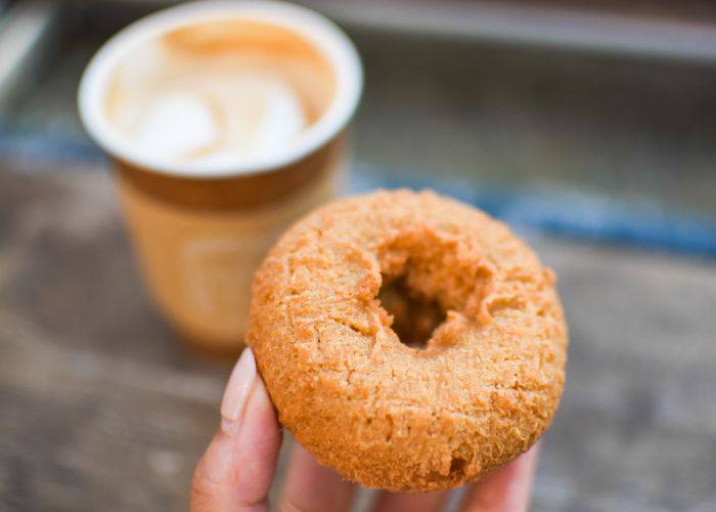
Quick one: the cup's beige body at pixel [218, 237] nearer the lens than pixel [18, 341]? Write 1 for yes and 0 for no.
1
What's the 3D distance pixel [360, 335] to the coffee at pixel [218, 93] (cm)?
13.3 cm
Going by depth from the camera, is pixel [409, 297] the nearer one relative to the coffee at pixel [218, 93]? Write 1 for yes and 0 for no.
1
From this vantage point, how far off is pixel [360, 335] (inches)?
9.8 in
